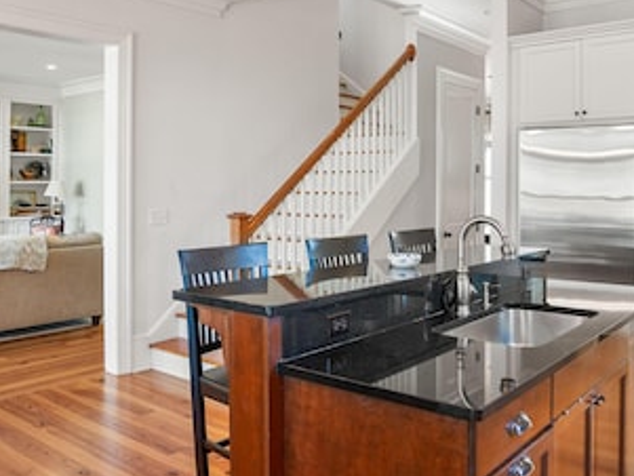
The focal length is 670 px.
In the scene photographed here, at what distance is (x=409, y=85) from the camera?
5811 millimetres

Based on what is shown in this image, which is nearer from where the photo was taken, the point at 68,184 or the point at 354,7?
the point at 354,7

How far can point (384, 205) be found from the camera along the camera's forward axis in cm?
555

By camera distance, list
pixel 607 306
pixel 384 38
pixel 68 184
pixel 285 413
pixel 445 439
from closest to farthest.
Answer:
pixel 445 439, pixel 285 413, pixel 607 306, pixel 384 38, pixel 68 184

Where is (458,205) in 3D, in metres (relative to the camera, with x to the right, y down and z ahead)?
(1.34, -0.32, 6.29)

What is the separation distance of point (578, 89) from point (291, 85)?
280cm

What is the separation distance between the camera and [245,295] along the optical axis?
207 centimetres

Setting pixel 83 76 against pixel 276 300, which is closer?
pixel 276 300

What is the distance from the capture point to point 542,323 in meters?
2.65

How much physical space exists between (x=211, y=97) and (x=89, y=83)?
4790 millimetres

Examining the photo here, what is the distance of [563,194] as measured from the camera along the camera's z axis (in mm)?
4400

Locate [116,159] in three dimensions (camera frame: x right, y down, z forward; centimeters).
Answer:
(-145, -58, 489)

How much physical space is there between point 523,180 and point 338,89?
2.78m

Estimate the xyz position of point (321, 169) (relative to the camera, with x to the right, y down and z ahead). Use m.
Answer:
(0.04, -0.57, 5.47)

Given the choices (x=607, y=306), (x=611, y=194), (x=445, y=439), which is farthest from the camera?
(x=611, y=194)

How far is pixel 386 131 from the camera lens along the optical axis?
5794 millimetres

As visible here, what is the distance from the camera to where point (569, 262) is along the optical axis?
4.39 metres

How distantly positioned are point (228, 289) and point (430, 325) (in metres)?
0.71

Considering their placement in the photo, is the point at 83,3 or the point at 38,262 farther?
the point at 38,262

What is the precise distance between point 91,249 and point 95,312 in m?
0.62

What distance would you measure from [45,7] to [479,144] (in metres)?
4.17

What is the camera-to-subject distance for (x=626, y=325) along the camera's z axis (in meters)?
2.57

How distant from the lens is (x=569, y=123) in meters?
4.37
